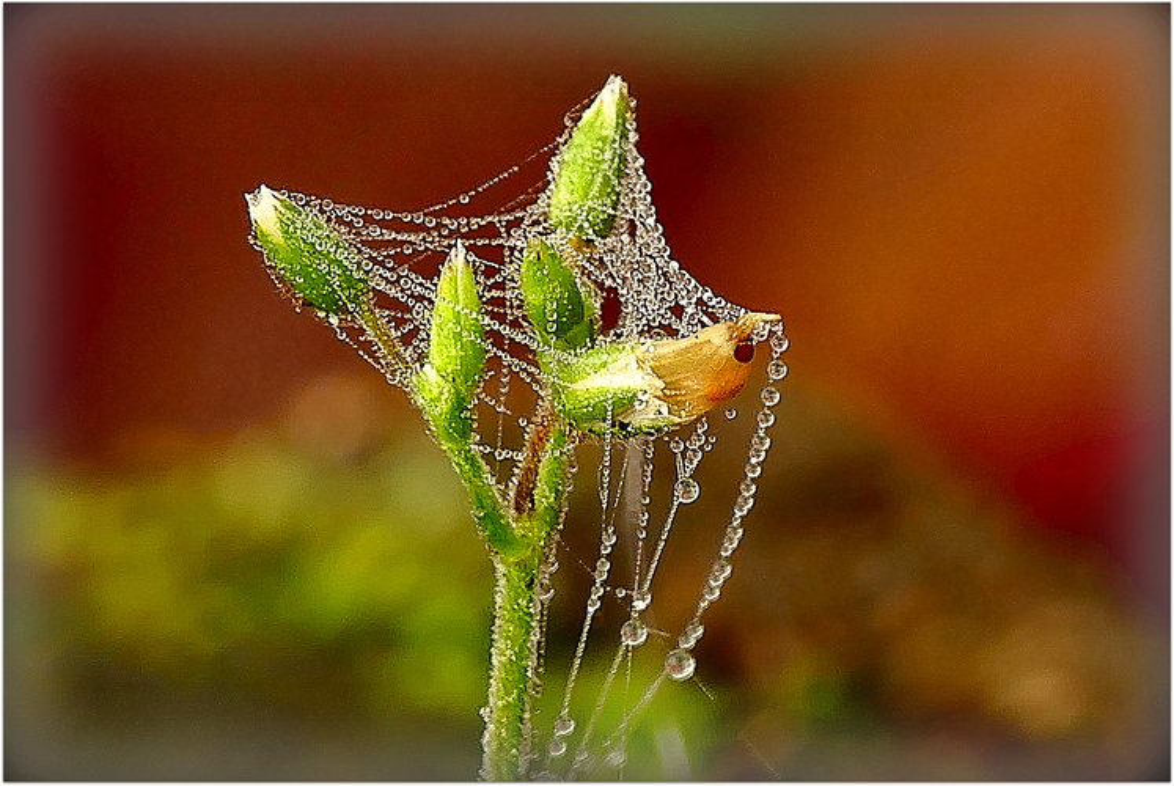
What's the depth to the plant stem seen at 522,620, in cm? The depth is 5.7 cm.
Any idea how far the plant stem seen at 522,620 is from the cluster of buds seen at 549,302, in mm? approx 12 mm
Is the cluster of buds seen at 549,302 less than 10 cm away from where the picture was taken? yes
